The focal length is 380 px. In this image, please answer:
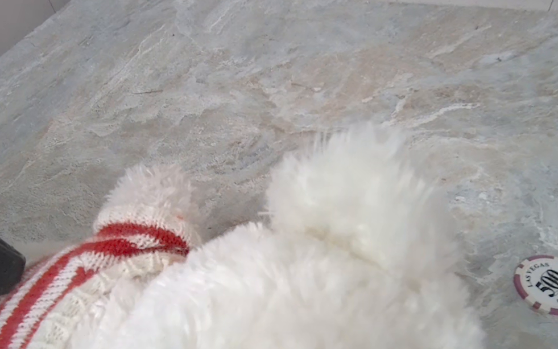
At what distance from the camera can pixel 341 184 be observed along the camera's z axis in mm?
100

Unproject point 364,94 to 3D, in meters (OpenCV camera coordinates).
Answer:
(0.082, -0.068, 0.416)

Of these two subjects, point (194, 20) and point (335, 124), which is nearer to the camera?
point (335, 124)

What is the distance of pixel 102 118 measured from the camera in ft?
1.49

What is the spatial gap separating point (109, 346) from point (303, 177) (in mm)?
72

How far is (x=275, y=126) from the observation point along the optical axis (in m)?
0.40

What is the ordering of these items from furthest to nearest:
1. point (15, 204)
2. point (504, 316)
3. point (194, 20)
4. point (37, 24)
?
point (37, 24) → point (194, 20) → point (15, 204) → point (504, 316)

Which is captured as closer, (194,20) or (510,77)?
(510,77)

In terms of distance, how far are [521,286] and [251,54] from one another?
368 millimetres

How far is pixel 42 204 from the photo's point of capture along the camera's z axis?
0.37 meters

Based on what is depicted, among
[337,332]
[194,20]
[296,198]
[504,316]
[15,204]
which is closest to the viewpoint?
[337,332]

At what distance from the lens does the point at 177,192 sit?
0.657ft

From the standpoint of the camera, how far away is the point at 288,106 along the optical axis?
420 millimetres

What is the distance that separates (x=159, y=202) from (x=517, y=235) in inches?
9.78

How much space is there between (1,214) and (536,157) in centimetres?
48.6

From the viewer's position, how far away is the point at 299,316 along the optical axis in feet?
0.26

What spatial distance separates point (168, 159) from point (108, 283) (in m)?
0.27

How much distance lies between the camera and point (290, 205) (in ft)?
0.35

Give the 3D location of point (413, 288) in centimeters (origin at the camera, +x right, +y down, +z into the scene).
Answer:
(3.3, 2.7, 9.5)

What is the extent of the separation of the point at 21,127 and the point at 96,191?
7.14 inches

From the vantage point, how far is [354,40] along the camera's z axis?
1.591 ft

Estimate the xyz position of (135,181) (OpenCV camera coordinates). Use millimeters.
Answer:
(-73, 4, 190)

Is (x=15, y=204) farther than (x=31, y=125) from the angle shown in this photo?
No
